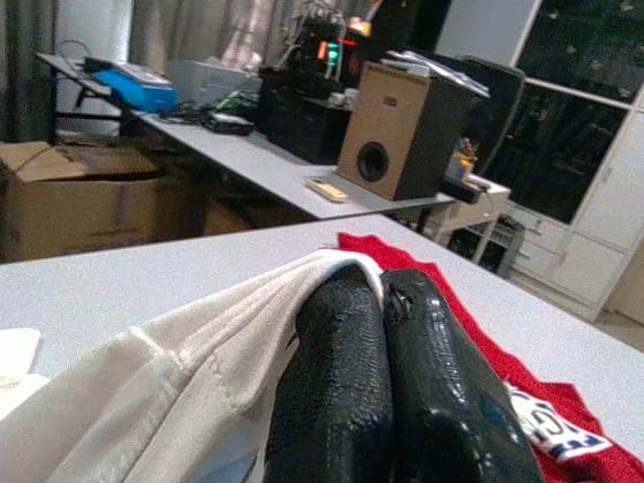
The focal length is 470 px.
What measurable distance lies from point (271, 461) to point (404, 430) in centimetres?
1.7

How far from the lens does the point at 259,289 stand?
96 mm

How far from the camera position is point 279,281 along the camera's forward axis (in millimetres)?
91

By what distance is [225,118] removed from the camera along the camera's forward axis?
1384mm

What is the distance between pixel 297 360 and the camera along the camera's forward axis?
0.219 ft

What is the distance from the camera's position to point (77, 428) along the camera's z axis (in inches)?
4.68

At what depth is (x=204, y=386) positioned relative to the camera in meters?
0.090

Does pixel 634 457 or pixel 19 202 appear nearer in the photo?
pixel 634 457

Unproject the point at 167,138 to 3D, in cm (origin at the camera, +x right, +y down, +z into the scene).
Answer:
(-41.2, -27.3, 126.1)

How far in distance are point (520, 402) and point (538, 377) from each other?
0.147 m

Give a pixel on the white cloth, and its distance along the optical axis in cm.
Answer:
[159, 409], 9.4 cm

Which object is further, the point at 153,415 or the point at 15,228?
the point at 15,228

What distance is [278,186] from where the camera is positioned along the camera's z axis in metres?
1.109

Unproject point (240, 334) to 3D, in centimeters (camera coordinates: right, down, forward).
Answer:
(-1.6, 1.8, 9.1)

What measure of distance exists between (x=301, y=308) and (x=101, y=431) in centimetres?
5.7

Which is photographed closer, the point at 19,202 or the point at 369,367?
the point at 369,367

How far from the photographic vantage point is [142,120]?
1308 mm

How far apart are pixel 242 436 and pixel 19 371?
0.407 metres
